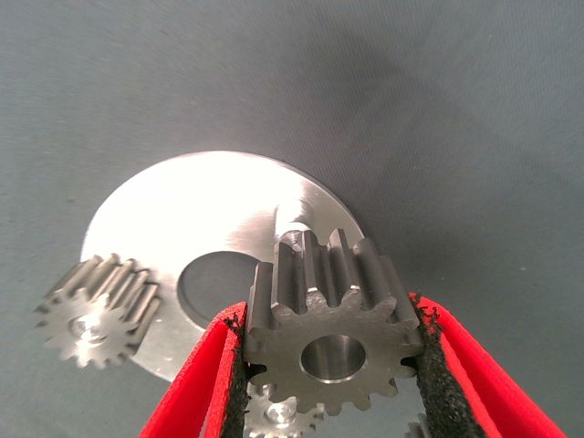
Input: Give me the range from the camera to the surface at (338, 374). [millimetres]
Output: Around 83 mm
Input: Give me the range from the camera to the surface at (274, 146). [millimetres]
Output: Around 144 mm
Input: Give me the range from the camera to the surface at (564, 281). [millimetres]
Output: Around 179 mm
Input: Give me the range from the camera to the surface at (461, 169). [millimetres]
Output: Around 152 mm
